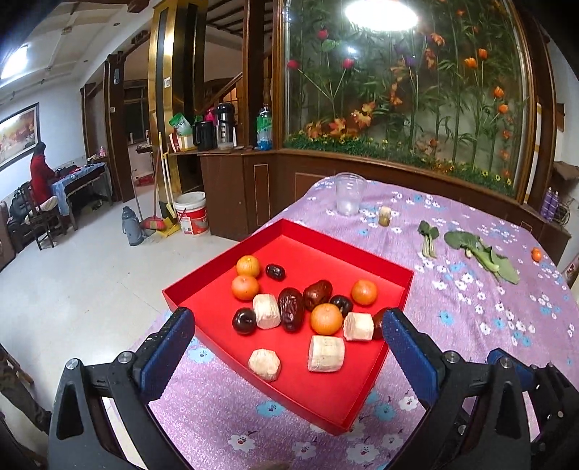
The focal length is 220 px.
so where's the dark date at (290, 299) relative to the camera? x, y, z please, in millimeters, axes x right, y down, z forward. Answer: (2, 60, 236)
